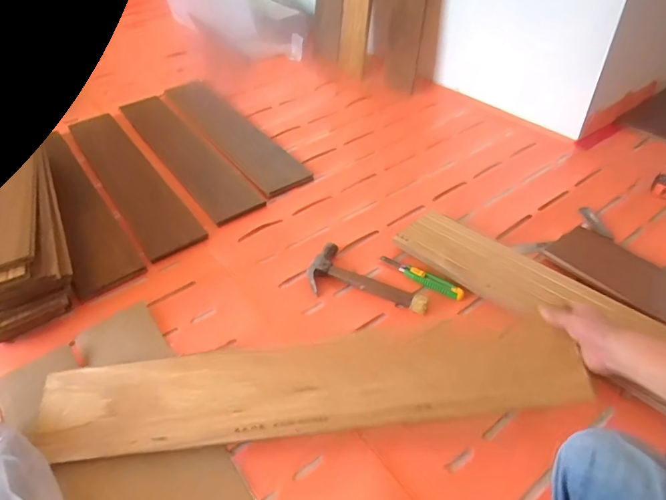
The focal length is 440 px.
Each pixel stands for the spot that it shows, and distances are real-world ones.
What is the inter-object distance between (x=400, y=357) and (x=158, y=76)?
1.747 metres

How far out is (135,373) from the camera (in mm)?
779

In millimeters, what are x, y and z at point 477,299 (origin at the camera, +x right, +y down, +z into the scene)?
(301, 102, 918)

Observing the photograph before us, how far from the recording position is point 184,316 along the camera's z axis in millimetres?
950

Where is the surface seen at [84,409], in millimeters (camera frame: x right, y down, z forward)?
(-425, 273, 757)

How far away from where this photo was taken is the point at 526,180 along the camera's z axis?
4.139 ft

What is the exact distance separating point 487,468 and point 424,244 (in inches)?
19.39

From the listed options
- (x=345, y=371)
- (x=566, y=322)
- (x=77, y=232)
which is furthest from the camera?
(x=77, y=232)

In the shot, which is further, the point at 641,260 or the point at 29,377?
the point at 641,260

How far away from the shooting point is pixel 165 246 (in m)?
1.128

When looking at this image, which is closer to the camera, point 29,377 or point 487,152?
point 29,377

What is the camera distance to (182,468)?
2.294 feet

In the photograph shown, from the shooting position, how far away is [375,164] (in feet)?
4.621

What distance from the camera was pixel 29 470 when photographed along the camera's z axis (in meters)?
0.663

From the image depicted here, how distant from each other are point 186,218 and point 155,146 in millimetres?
449

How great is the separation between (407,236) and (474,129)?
588mm

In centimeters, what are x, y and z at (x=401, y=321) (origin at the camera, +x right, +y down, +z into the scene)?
(14.4, 15.0, 92.4)

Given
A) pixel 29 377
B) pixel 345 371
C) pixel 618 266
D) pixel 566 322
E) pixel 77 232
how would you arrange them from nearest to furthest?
pixel 566 322, pixel 345 371, pixel 29 377, pixel 618 266, pixel 77 232

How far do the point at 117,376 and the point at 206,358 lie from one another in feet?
0.536

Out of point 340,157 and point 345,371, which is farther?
point 340,157

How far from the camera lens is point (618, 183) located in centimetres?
122.6

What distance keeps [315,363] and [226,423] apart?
6.73 inches

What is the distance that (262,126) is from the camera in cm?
159.8
